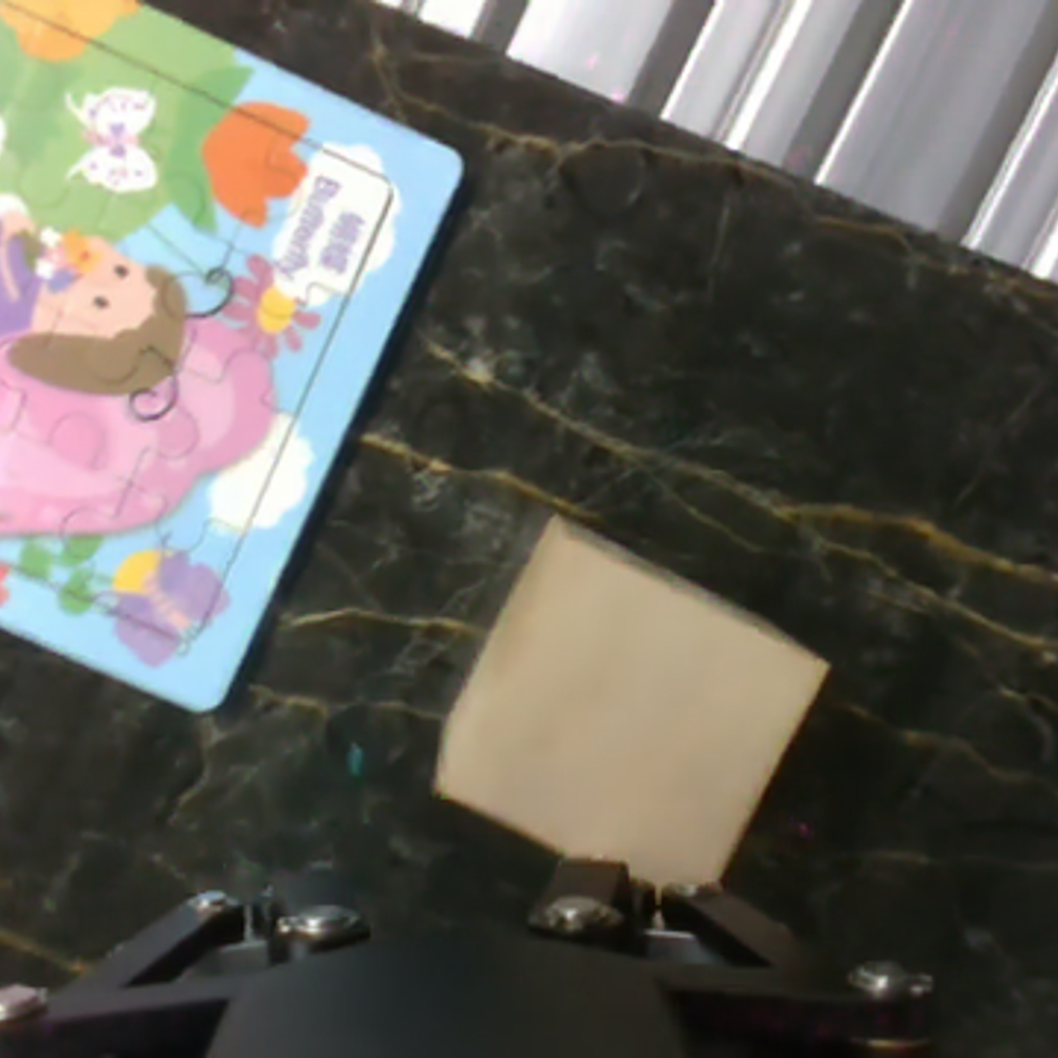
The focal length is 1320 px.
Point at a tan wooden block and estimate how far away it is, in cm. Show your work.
Position in the image: (636, 695)
Edge pixels: (559, 850), (692, 585)
Span in the image = √((692 - 559)² + (850 - 585)²) = 297 px
Actual span ≈ 6.0 cm
Distance = focal length × actual span / span in the image = 1320 × 6.0 / 297 = 26.7 cm
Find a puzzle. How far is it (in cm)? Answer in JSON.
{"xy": [89, 248], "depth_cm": 31.9}
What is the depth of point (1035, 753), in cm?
32.9
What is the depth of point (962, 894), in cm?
33.2
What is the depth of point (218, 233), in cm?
31.9
